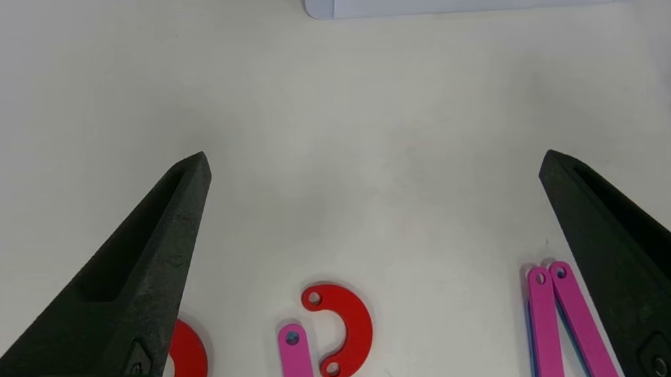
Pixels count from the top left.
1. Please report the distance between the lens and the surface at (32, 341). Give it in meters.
0.068 meters or so.
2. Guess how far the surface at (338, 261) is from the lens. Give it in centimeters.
Looks like 32.4 centimeters.
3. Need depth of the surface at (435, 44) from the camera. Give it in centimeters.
Around 38.7 centimeters.
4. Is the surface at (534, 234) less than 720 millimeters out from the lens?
Yes
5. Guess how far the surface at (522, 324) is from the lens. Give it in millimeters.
Depth: 334 millimeters.
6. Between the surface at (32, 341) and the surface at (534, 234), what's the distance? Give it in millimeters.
About 358 millimeters, straight-line.
